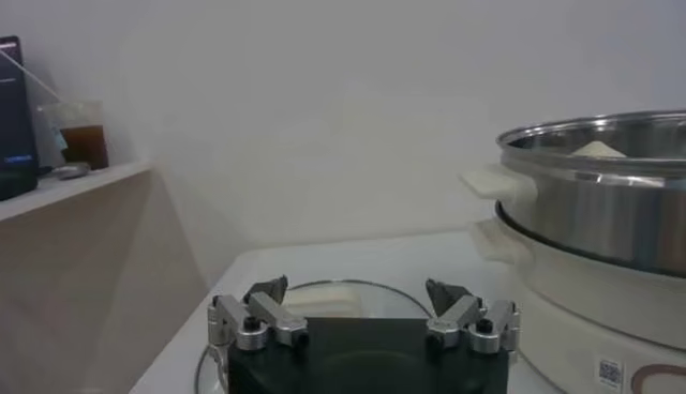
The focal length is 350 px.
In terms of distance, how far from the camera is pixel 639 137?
405 mm

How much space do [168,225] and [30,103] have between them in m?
0.338

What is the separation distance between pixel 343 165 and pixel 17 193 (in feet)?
1.653

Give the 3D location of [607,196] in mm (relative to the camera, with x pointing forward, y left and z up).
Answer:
(232, -175, 2)

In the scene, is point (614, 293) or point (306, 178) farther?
point (306, 178)

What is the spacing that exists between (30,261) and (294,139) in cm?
67.6

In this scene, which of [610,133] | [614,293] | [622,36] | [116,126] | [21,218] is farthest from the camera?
[21,218]

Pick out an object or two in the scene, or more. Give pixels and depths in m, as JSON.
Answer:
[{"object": "steamer", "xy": [601, 202], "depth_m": 0.236}]

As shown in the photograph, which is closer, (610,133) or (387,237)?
(610,133)

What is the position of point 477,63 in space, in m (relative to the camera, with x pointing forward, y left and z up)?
(0.621, -0.235, 0.239)

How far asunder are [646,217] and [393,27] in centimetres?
51.4

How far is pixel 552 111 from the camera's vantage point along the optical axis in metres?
0.634

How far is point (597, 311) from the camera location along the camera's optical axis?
0.853 feet

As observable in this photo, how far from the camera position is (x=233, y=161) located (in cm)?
69.8

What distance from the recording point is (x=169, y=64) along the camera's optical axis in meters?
0.657

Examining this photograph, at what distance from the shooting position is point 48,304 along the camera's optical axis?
822 mm

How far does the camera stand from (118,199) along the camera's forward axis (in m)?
0.738

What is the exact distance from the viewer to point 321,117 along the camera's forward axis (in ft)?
2.178
